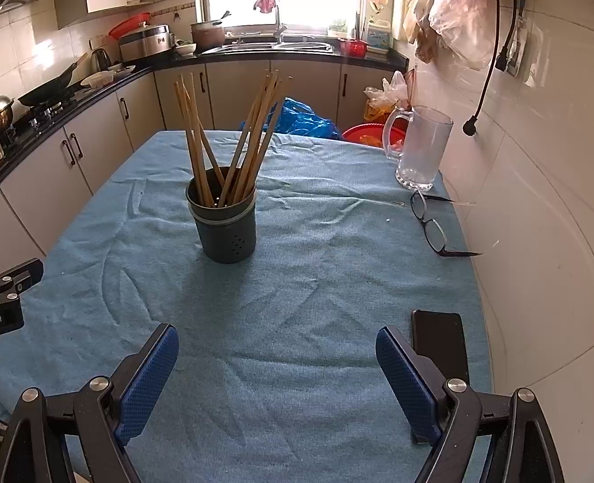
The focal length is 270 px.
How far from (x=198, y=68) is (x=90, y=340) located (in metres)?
1.496

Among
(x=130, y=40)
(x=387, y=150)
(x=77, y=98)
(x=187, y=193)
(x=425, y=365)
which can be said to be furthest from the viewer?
(x=130, y=40)

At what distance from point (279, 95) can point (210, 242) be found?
0.623 feet

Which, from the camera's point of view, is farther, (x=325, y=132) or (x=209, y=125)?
(x=209, y=125)

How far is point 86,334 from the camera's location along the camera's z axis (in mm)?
255

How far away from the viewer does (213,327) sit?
287mm

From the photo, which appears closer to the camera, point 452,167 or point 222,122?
point 452,167

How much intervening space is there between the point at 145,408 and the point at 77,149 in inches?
50.05

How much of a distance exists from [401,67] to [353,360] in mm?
1399

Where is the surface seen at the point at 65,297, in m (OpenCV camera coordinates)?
(-0.332, 0.078, 0.284)

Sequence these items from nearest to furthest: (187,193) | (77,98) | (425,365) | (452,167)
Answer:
(425,365)
(187,193)
(452,167)
(77,98)

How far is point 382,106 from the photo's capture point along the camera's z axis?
42.02 inches

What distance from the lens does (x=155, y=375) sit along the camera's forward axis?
83 millimetres

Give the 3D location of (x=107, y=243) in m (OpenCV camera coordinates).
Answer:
(-0.298, 0.001, 0.358)

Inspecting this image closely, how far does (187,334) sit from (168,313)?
0.126ft

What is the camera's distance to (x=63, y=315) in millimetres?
264

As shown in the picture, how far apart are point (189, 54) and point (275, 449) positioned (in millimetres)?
1847

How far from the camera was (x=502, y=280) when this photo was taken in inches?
16.96

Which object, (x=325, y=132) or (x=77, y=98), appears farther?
(x=77, y=98)

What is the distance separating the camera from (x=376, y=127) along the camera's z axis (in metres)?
0.903

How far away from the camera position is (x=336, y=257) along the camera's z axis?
1.204 feet

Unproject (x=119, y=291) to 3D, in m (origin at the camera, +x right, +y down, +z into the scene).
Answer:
(-0.236, 0.065, 0.304)

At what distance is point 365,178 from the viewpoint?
500mm
